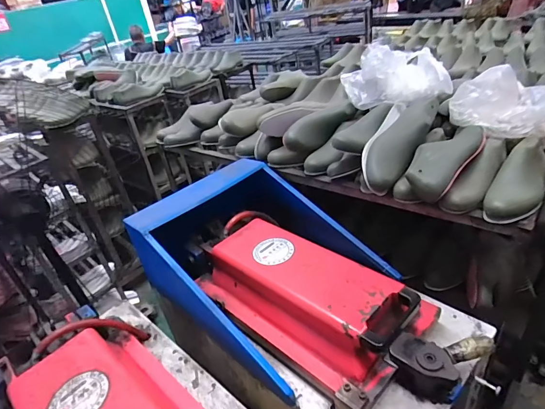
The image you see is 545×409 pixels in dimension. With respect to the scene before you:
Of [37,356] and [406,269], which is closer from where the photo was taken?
[37,356]

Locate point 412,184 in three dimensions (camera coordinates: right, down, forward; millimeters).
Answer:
(295, -42, 780)

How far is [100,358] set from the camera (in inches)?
26.28

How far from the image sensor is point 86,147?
6.216ft

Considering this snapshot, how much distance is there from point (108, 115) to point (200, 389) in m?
1.89

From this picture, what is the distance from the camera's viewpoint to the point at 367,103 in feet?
3.28

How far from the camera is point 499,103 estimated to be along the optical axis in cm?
86.9

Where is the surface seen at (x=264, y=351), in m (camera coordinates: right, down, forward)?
(-0.018, 0.312, 0.775)

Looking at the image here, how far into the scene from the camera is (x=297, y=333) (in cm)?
74.1

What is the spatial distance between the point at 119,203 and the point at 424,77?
168.2cm

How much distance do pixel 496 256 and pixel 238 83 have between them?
2089mm

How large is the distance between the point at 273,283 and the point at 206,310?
0.491 feet

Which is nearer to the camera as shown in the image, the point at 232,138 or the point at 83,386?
the point at 83,386

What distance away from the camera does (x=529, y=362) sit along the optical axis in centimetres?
145.4

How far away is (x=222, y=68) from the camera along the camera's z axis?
2329 millimetres

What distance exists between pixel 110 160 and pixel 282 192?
1.30 metres

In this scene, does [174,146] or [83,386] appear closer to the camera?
[83,386]

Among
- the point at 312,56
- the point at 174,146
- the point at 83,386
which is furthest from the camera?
the point at 312,56

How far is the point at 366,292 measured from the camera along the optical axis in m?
0.70

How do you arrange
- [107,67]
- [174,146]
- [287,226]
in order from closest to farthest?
[287,226] → [174,146] → [107,67]

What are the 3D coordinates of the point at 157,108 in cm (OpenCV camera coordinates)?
(-78.5, -65.5, 253.2)

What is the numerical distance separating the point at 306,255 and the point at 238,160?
424mm

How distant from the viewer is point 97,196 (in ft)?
6.43
